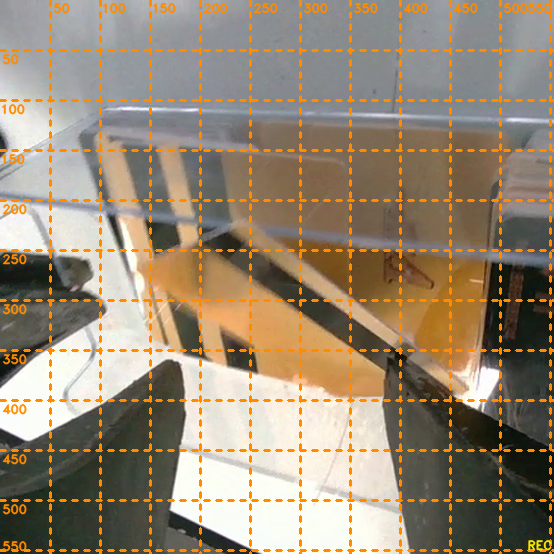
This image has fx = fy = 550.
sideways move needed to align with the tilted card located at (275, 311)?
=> Left by 2 mm.
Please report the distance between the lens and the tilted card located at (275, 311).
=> 142 mm.
